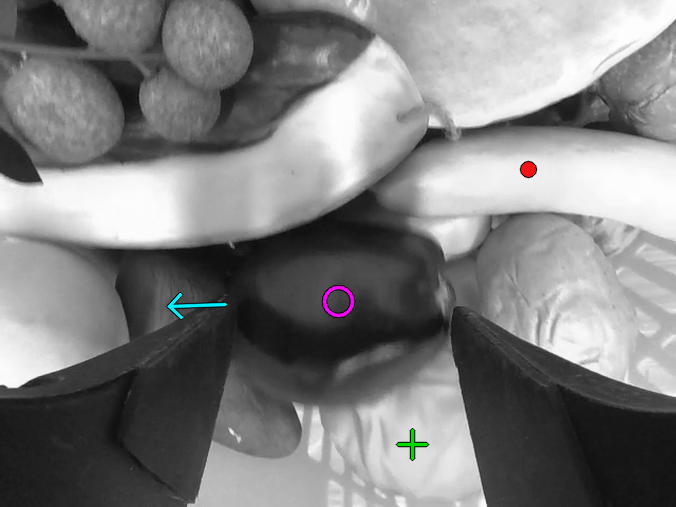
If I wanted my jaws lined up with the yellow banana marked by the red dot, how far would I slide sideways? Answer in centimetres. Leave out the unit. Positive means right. 7.0
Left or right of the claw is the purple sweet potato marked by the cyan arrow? left
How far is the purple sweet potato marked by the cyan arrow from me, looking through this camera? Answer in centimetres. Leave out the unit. 14.8
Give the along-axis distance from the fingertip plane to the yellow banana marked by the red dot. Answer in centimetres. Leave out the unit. 4.6
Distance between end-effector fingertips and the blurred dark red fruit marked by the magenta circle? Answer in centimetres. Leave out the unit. 2.0
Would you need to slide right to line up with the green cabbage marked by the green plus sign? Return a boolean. True
